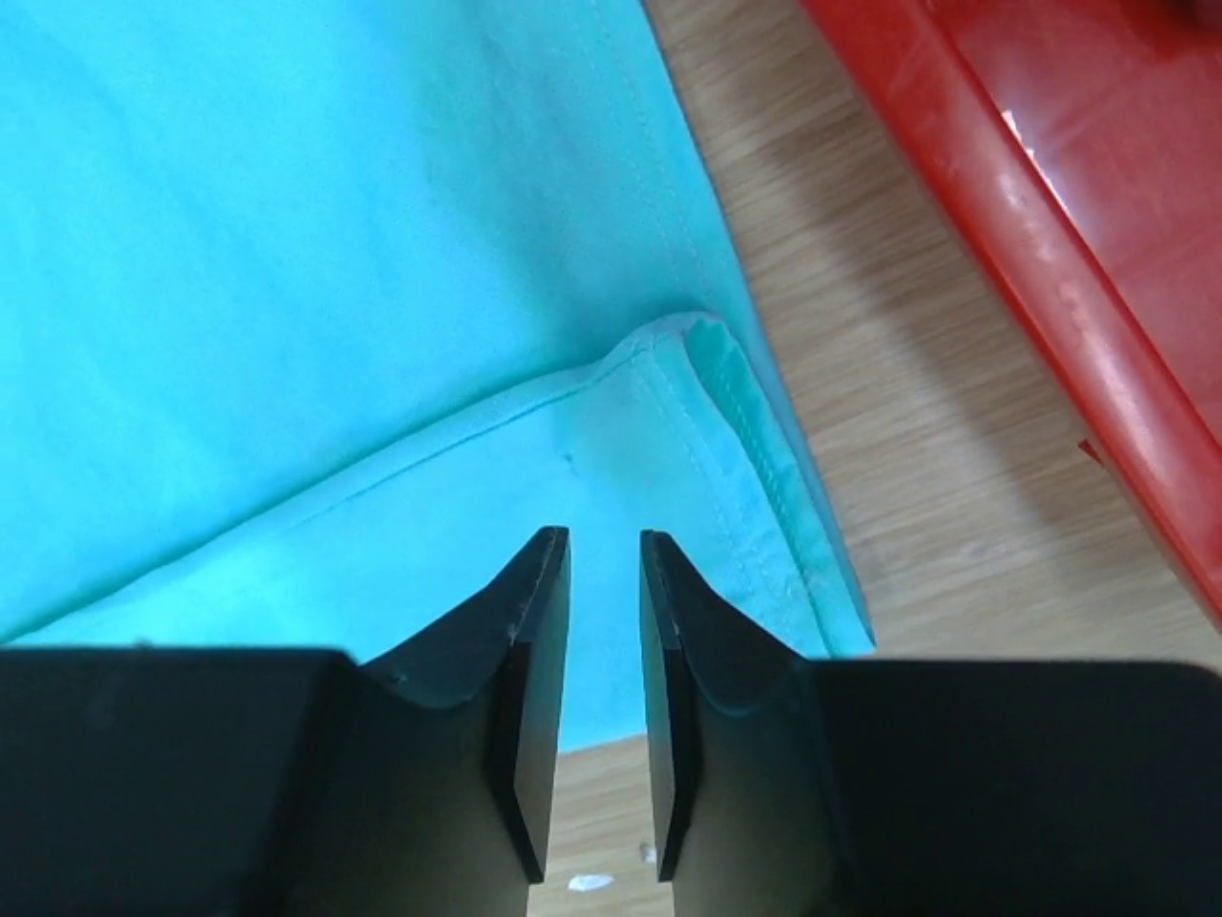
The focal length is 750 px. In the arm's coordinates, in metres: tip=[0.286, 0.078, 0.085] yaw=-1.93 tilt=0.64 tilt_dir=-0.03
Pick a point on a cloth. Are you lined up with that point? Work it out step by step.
Cloth: pixel (302, 228)
Going straight down, the gripper lands at: (663, 455)
Gap right in the picture ≈ -0.107 m
Gap up in the picture ≈ 0.063 m
Picture right, in the arm's axes = (cos(yaw), sin(yaw)) = (cos(-1.93), sin(-1.93)) = (-0.352, -0.936)
Picture up, in the arm's axes = (-sin(yaw), cos(yaw)) = (0.936, -0.352)
Move = gap right * picture right + gap up * picture up = -0.107 * (-0.352, -0.936) + 0.063 * (0.936, -0.352) = (0.097, 0.078) m
Target = tip + move = (0.286, 0.078) + (0.097, 0.078) = (0.383, 0.156) m
Length of the move = sqrt(0.097^2 + 0.078^2) = 0.124 m
Lined up (within 0.02 m)? 0.124 >= 0.02, so no
